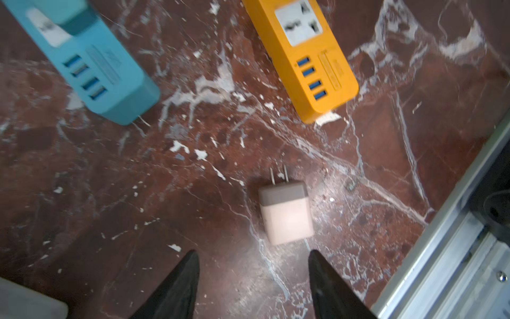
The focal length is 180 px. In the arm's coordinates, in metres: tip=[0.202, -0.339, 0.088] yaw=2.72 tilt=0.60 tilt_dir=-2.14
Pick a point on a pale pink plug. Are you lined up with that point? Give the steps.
Pale pink plug: at (285, 213)
Where the gripper would land, going straight down: (245, 224)
Offset right in the image ≈ 0.031 m
Offset up in the image ≈ 0.014 m
Image right, in the arm's axes = (cos(yaw), sin(yaw)) = (cos(2.72), sin(2.72)) = (-0.912, 0.409)
Image up, in the arm's axes = (-sin(yaw), cos(yaw)) = (-0.409, -0.912)
Move = offset right × image right + offset up × image up = 0.031 × (-0.912, 0.409) + 0.014 × (-0.409, -0.912) = (-0.034, 0.000) m
Goal = tip + move = (0.202, -0.339) + (-0.034, 0.000) = (0.168, -0.339) m
Length of the move = √((-0.034)² + 0.000²) = 0.034 m
Lined up (within 0.02 m)? 0.034 ≥ 0.02, so no
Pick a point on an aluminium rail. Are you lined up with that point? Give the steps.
Aluminium rail: at (441, 248)
Where the gripper would land, going straight down: (245, 224)
Offset right in the image ≈ 0.207 m
Offset up in the image ≈ -0.028 m
Image right, in the arm's axes = (cos(yaw), sin(yaw)) = (cos(2.72), sin(2.72)) = (-0.912, 0.409)
Image up, in the arm's axes = (-sin(yaw), cos(yaw)) = (-0.409, -0.912)
Move = offset right × image right + offset up × image up = 0.207 × (-0.912, 0.409) + (-0.028) × (-0.409, -0.912) = (-0.177, 0.110) m
Goal = tip + move = (0.202, -0.339) + (-0.177, 0.110) = (0.025, -0.229) m
Length of the move = √((-0.177)² + 0.110²) = 0.208 m
Lined up (within 0.02 m)? 0.208 ≥ 0.02, so no
